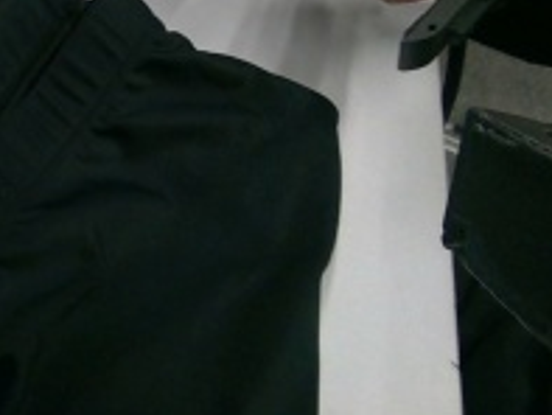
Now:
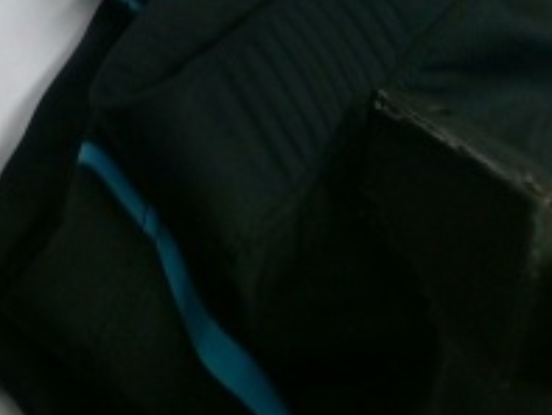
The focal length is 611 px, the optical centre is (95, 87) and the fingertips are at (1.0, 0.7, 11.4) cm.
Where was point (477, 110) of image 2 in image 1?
[68, 226]
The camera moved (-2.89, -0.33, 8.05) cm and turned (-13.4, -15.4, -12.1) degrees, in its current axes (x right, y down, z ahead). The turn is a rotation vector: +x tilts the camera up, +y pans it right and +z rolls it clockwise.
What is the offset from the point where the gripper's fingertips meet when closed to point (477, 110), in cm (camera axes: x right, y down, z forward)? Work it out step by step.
In image 1: (68, 226)
Lens distortion: small
Without the rotation = (68, 226) rotated by (13.4, 15.4, 12.1) degrees = (219, 91)
Parallax in x = 219 - 477 = -258 px
Pixels from centre = 219 - 95 = 124 px
Depth = (focal length * move right - pixels from centre * move ahead) / parallax = (611 * (-2.89) - 124 * 8.05) / (-258) = (-1765.79 - 998.2) / (-258) = -2763.99 / (-258) = 10.7 cm
Right of the camera = (x - centre x) * depth / focal length = (477 - 95) * 10.7 / 611 = 6.7 cm
Down from the camera = (y - centre y) * depth / focal length = (110 - 87) * 10.7 / 611 = 0.4 cm
Offset = (right, down, depth) - fingertips = (6.7, 0.4, 10.7) - (1.0, 0.7, 11.4) = (5.7, -0.3, -0.7) cm
Between the fingers? no
